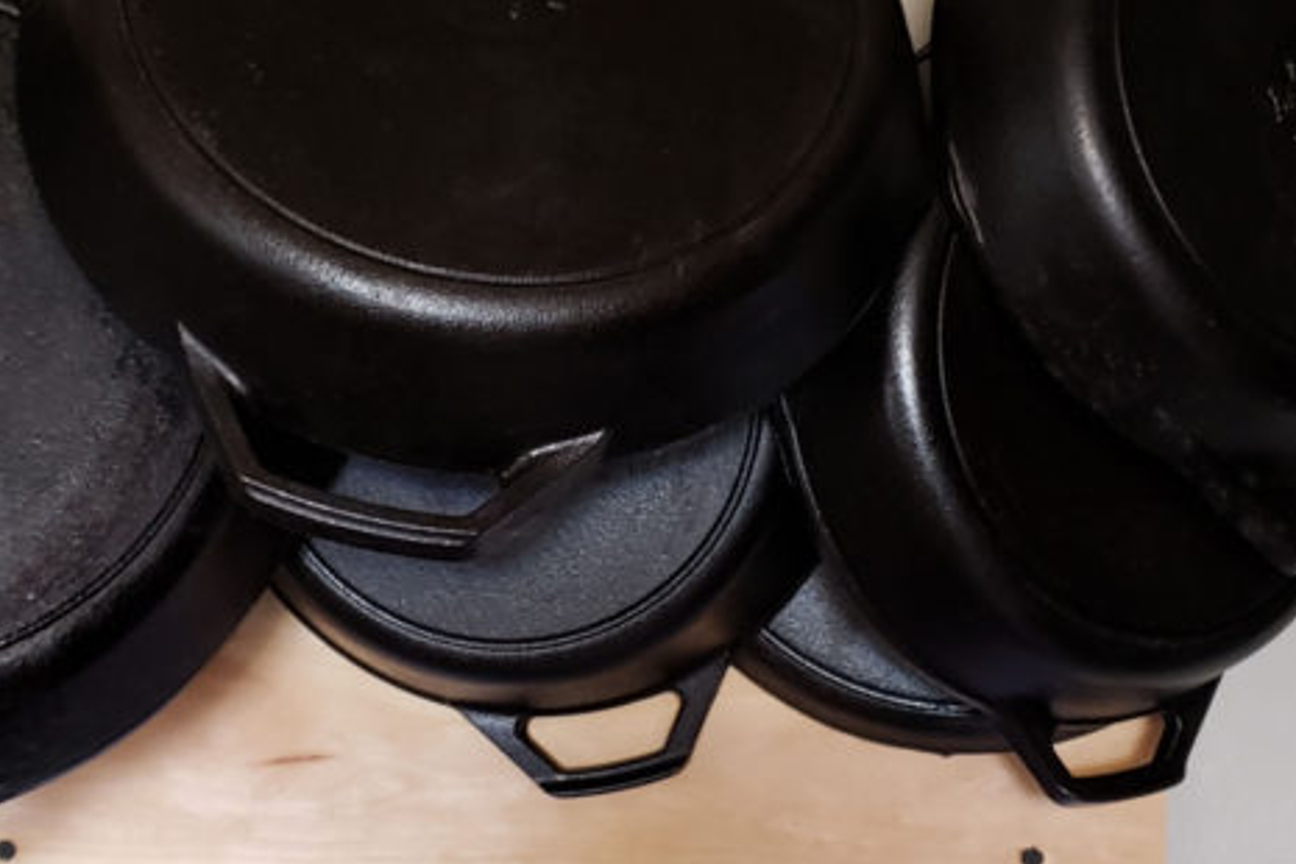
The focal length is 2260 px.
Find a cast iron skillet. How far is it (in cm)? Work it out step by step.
Location: (475, 87)
Opposite edges: (29, 9), (921, 174)
Size in pixels = sqrt((921 - 29)^2 + (174 - 9)^2) = 907 px
Actual size: about 27.4 cm
Depth = focal length * actual size / size in pixels = 2260 * 27.4 / 907 = 68.3 cm
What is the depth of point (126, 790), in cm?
86.6
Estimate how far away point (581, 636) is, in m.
0.815
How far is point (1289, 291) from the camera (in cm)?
72.0
